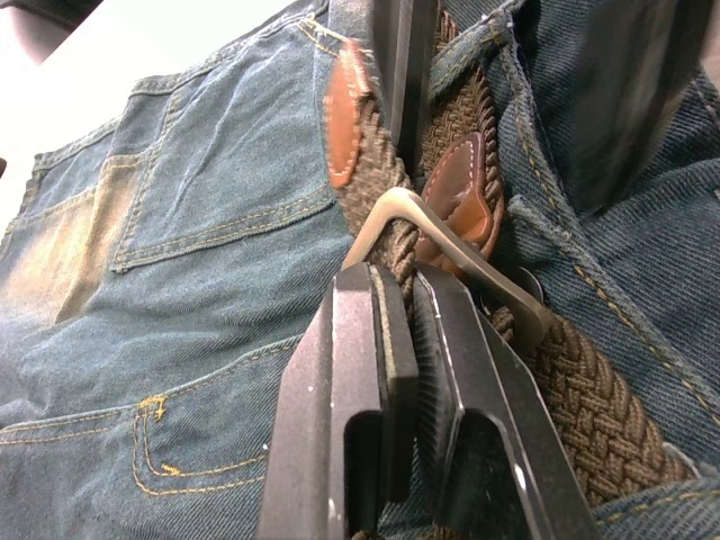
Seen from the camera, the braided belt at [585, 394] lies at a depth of 82 mm.
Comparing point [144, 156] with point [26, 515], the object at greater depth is point [144, 156].
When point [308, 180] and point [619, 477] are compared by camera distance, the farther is point [308, 180].
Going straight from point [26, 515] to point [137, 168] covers 212 mm.
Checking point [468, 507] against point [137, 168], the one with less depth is point [468, 507].
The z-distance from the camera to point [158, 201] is 271 mm.
